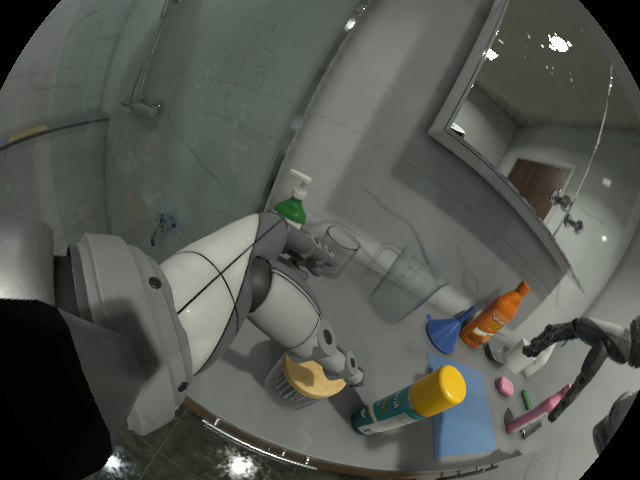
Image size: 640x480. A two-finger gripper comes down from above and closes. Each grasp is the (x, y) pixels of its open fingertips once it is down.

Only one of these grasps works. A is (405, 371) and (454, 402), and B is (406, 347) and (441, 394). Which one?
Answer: A

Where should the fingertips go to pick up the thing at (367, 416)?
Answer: [[420, 369], [442, 420]]

